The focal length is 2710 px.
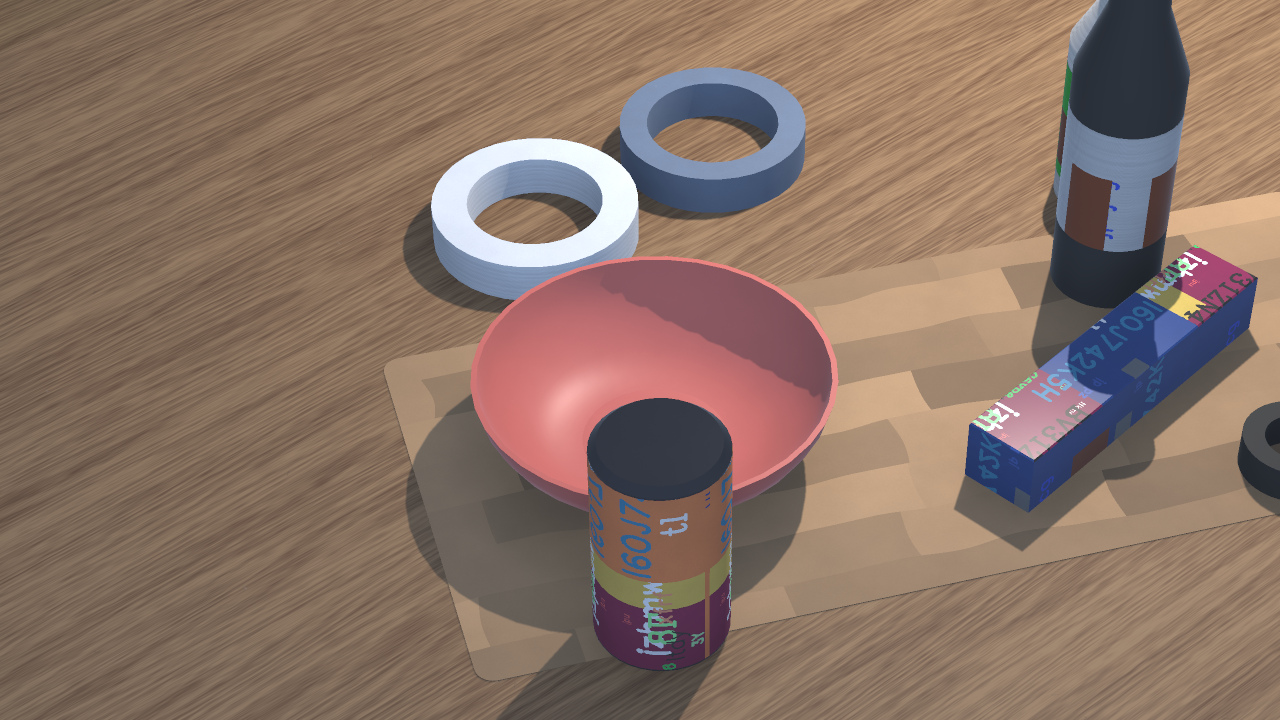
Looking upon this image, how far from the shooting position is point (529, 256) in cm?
147.6

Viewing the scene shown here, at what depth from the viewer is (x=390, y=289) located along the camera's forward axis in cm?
149.4

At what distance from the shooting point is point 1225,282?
4.696ft

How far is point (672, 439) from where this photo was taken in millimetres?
1224

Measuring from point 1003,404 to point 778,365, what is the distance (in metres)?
0.122

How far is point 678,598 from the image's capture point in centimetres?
124.5

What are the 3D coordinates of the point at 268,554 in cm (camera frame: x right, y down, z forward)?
(-18.4, 9.6, 134.4)

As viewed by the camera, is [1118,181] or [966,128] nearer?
[1118,181]

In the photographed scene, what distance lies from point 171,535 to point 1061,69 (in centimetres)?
62.4

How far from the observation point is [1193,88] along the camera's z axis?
1622 millimetres

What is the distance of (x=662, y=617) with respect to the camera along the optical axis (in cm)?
125.2

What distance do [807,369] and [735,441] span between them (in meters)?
0.052

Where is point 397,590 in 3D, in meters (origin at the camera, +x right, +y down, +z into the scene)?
(-0.118, 0.113, 1.325)

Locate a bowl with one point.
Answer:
[648, 351]

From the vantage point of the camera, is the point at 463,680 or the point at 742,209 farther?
the point at 742,209

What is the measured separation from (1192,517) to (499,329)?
36.4 cm

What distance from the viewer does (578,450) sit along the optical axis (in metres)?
1.389

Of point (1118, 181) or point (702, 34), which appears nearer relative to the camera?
point (1118, 181)
